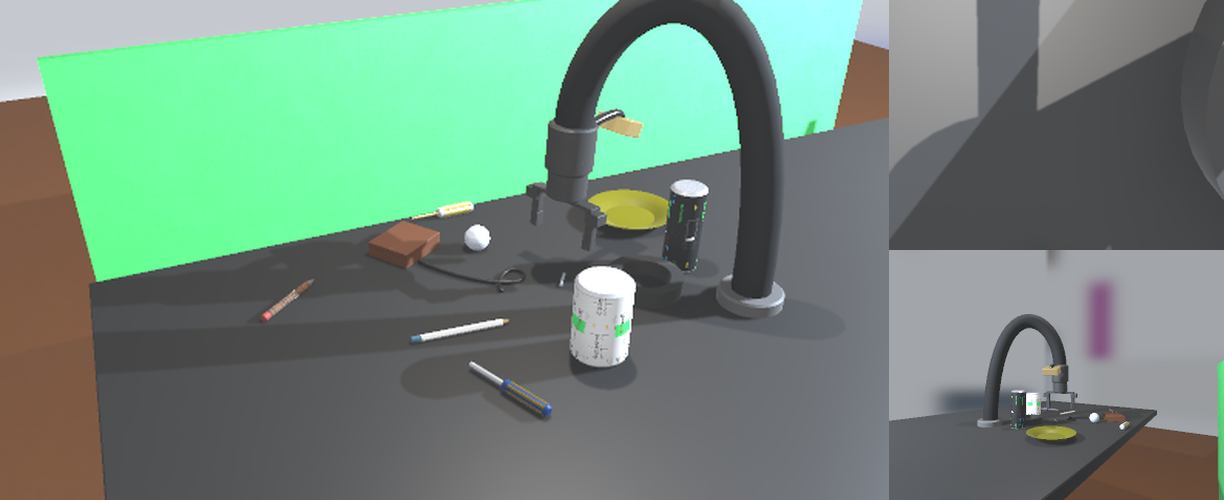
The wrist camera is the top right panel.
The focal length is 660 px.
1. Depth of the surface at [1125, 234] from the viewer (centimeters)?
Approx. 22.1cm.
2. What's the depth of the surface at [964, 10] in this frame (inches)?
Approx. 7.5in.
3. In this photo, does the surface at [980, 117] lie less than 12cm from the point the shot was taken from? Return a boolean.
False
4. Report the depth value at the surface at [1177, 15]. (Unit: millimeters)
Approx. 199mm.
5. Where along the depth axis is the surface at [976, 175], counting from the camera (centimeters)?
Approx. 20.9cm.
